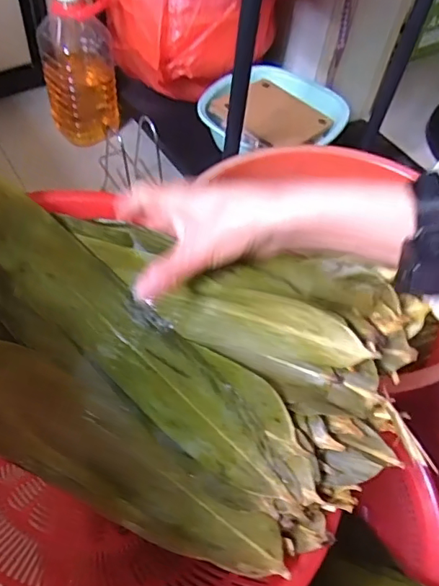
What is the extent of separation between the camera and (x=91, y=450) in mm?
414

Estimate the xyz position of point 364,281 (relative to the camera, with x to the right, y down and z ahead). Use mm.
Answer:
(104, -6, 375)

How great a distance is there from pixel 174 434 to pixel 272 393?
8.6 cm

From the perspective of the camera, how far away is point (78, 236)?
43.2 centimetres

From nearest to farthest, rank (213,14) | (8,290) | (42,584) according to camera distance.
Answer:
(42,584), (8,290), (213,14)

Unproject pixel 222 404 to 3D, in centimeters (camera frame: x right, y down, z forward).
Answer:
(0.2, 8.6, 37.5)

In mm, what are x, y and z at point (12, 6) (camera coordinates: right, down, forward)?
(-425, -575, 1074)

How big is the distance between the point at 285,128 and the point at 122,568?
2.417ft

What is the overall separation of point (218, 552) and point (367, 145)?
98.6 centimetres

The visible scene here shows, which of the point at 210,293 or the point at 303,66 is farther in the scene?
the point at 303,66

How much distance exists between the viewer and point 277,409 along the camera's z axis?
1.141 ft

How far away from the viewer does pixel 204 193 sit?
14.69 inches

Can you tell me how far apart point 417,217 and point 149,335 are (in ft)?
0.747

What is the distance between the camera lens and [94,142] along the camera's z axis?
105.3cm

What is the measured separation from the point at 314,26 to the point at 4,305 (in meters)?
0.858

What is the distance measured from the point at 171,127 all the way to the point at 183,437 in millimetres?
751

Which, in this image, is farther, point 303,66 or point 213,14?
point 303,66

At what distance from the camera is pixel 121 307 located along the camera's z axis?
17.33 inches

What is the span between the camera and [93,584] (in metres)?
0.357

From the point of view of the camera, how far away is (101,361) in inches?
16.90

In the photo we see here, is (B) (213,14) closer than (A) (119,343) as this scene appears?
No

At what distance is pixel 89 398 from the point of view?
422 millimetres

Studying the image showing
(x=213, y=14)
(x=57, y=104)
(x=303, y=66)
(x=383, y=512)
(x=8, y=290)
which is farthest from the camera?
(x=303, y=66)
